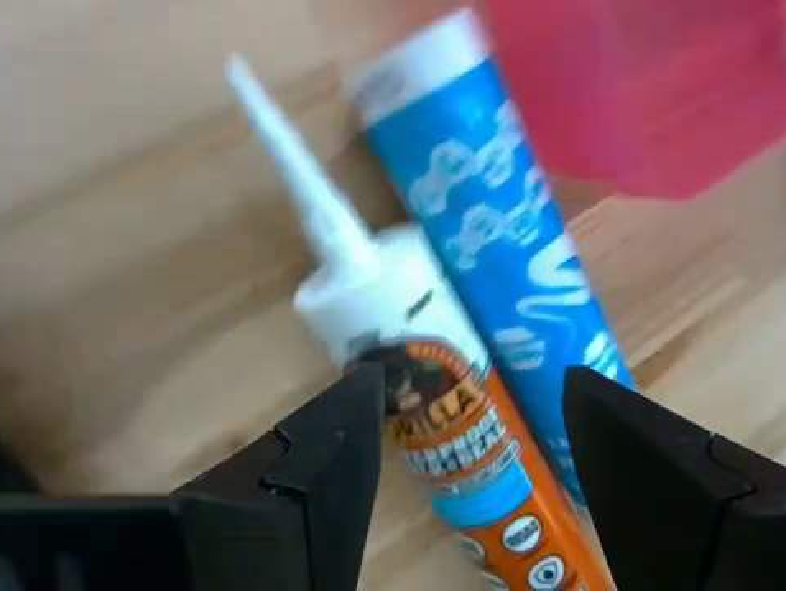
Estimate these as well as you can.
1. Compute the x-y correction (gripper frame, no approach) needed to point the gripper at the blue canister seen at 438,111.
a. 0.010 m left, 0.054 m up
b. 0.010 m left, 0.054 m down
a
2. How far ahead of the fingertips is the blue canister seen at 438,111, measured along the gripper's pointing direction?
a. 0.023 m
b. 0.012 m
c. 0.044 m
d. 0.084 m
d
